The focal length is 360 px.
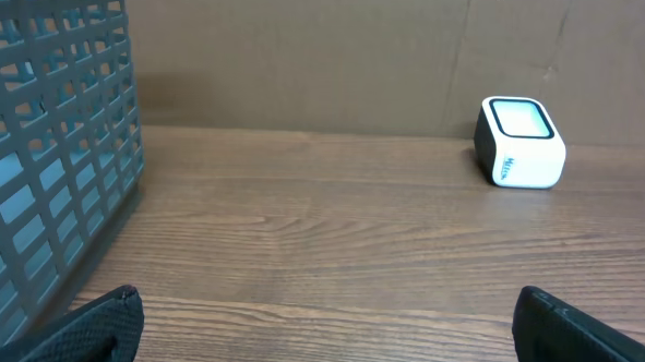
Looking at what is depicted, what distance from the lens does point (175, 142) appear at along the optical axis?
584 mm

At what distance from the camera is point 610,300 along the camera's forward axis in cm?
31.3

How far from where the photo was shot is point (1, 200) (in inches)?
7.91

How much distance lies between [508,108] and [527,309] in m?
0.492

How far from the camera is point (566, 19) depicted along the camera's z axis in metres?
0.520

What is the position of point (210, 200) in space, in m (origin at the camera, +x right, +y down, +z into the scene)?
(-0.140, 0.024, 0.441)

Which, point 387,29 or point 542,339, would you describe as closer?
point 542,339

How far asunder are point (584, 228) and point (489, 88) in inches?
10.80

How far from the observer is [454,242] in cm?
37.9

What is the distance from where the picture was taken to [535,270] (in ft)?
1.128

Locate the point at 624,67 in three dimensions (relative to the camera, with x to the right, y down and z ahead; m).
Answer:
(0.469, -0.177, 0.545)

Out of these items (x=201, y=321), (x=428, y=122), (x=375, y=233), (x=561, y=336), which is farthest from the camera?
(x=428, y=122)

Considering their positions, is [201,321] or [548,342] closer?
[548,342]

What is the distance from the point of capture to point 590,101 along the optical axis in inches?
22.70

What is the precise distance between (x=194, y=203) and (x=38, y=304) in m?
0.204

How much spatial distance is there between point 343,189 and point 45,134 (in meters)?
0.318

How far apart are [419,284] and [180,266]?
227mm

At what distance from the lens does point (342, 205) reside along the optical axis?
0.435 metres

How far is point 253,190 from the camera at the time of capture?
1.512 feet

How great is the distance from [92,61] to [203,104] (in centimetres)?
36.7

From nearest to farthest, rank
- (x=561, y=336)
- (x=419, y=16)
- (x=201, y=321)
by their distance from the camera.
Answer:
(x=561, y=336), (x=201, y=321), (x=419, y=16)

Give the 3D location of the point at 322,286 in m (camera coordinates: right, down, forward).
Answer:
(0.000, 0.096, 0.322)

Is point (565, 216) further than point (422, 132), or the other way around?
point (422, 132)
